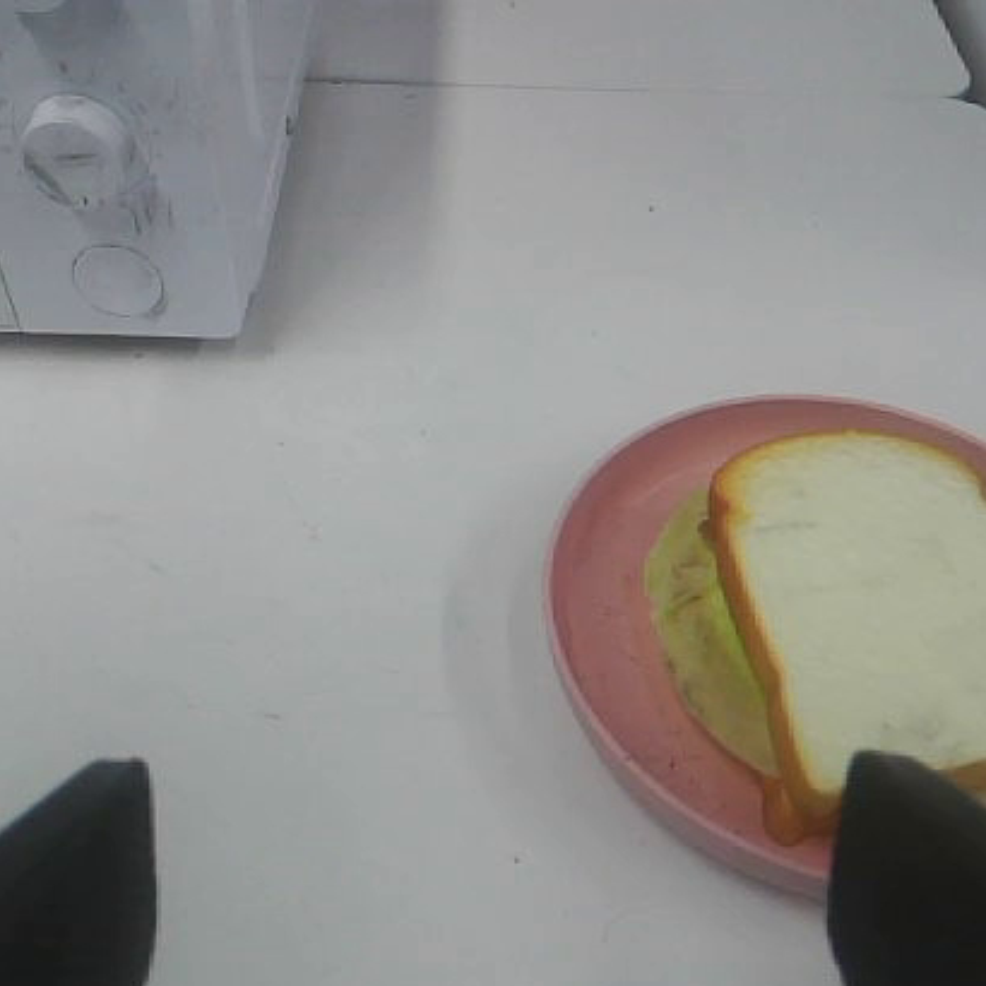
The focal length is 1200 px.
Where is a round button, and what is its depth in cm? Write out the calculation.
Position in the image: (116, 282)
Edges: (75, 282), (162, 282)
Apparent size = 162 - 75 = 87 px
Physical size ≈ 3.5 cm
Depth = focal length · physical size / apparent size = 1200 · 3.5 / 87 = 48.3 cm
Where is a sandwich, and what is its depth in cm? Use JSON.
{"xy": [917, 614], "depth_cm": 38.2}
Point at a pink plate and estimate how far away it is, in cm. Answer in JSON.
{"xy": [604, 662], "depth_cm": 41.6}
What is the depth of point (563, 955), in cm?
35.9
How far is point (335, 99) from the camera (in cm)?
67.0
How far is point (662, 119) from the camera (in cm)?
66.8
